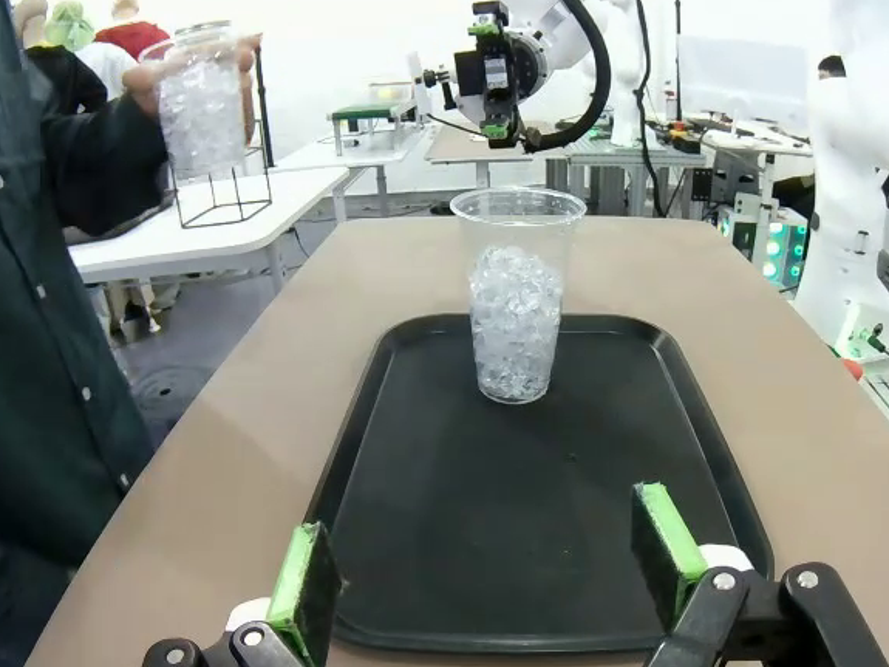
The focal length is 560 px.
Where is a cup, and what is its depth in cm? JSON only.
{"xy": [517, 228], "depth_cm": 34.2}
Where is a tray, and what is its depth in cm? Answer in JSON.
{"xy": [476, 513], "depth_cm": 33.2}
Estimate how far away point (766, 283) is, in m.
0.610
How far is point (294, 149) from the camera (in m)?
3.407
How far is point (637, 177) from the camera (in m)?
2.189
